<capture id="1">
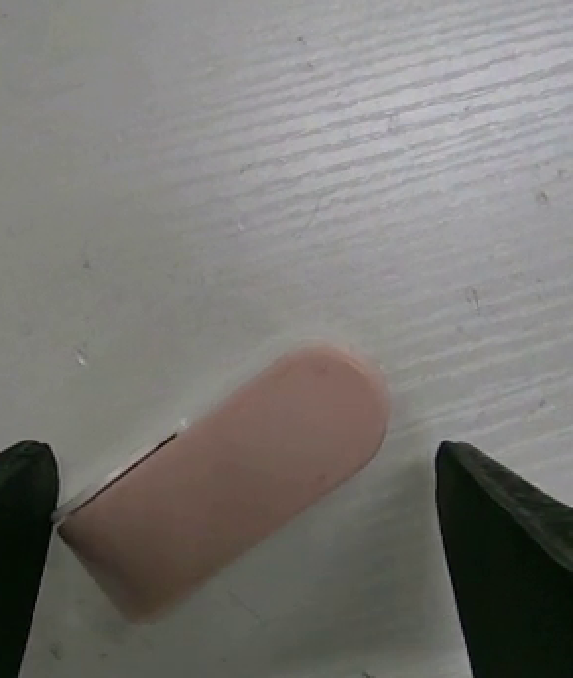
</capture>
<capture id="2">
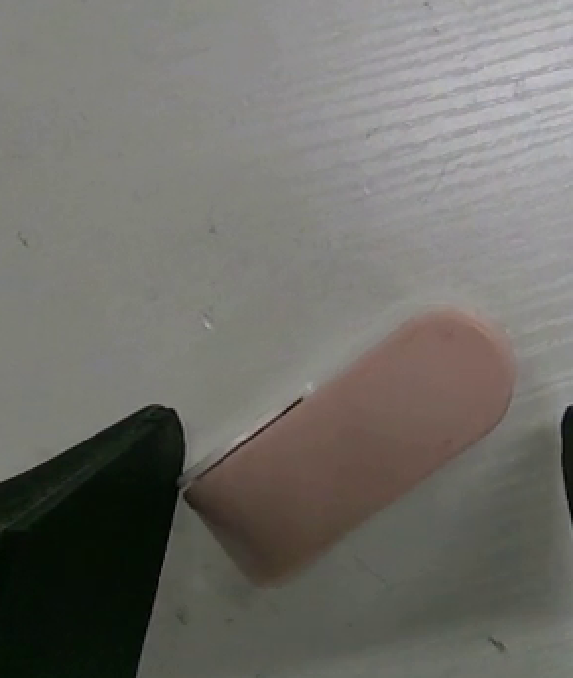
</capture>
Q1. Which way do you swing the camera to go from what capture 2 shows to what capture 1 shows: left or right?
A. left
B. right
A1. B. right

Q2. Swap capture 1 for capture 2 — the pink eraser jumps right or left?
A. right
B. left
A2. A. right

